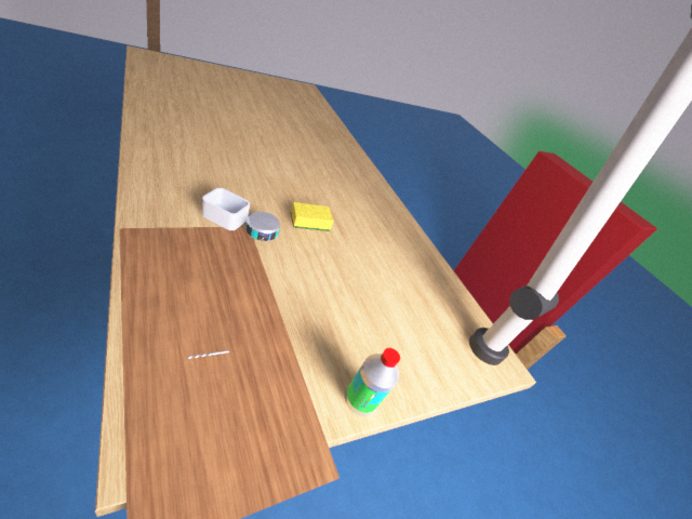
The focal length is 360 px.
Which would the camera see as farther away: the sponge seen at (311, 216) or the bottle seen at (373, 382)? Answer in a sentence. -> From the camera's viewpoint, the farther of the sponge seen at (311, 216) and the bottle seen at (373, 382) is the sponge.
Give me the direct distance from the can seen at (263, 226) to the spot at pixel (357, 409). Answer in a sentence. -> The actual distance between the can seen at (263, 226) and the spot at pixel (357, 409) is close to 49 cm.
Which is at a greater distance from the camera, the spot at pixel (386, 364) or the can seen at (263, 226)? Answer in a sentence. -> Ranking the spot at pixel (386, 364) and the can seen at (263, 226) by depth, the farther comes out as the can seen at (263, 226).
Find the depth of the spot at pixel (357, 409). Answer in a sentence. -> The distance from the camera to the spot at pixel (357, 409) is 65 cm.
